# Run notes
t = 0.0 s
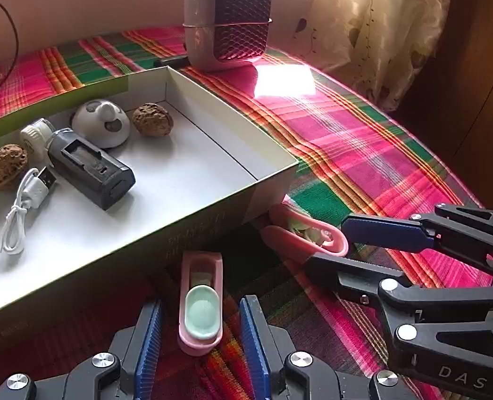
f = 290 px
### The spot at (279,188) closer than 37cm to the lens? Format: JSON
{"answer": true}

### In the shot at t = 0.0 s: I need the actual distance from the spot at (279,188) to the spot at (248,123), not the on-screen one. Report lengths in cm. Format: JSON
{"answer_cm": 4.9}

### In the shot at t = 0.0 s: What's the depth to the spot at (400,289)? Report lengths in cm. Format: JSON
{"answer_cm": 10.4}

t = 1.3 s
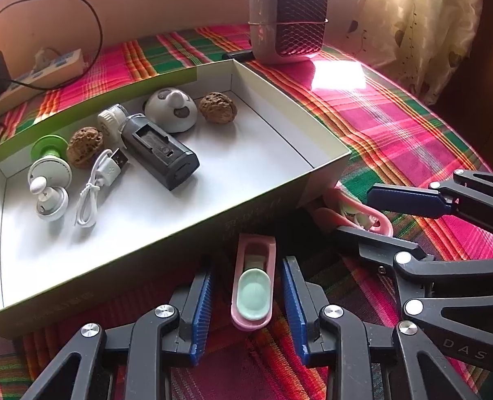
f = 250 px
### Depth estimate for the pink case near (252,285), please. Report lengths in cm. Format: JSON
{"answer_cm": 10.3}

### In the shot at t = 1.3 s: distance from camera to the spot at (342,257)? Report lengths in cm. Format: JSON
{"answer_cm": 13.7}

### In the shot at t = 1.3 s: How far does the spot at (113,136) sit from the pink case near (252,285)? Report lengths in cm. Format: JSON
{"answer_cm": 14.7}

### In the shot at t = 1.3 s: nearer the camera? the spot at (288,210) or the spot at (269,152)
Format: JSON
{"answer": "spot at (288,210)"}

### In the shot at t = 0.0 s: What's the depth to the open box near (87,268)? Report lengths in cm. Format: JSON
{"answer_cm": 9.5}

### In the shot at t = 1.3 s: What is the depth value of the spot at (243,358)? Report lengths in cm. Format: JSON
{"answer_cm": 10.2}

